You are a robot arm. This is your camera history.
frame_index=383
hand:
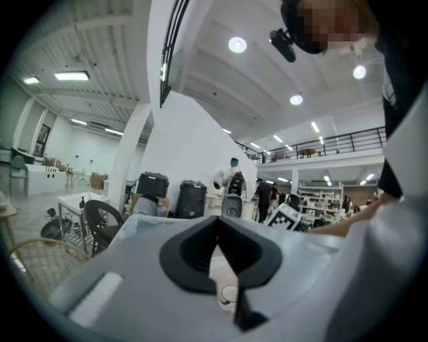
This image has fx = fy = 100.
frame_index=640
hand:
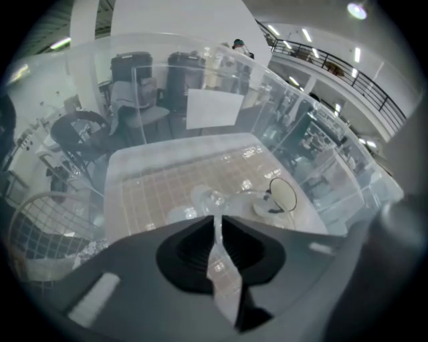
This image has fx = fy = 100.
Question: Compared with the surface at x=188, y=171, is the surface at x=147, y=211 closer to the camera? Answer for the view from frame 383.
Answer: yes

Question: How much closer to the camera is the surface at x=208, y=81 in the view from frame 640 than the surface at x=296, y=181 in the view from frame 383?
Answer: 12.2 feet

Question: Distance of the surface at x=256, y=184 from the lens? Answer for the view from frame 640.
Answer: 1.0 feet

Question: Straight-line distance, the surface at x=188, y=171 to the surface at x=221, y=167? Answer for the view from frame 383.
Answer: 3.6 feet

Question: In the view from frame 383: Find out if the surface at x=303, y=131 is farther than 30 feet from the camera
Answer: no

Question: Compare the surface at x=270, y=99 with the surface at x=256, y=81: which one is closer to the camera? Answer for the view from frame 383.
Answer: the surface at x=256, y=81

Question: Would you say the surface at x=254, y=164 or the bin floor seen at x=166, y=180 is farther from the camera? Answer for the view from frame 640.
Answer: the surface at x=254, y=164

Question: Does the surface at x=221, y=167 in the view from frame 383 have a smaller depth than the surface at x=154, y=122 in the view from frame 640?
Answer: no

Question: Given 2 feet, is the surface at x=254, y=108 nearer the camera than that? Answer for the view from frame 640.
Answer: yes

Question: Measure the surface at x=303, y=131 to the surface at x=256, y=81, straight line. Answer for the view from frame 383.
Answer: 16.2 feet

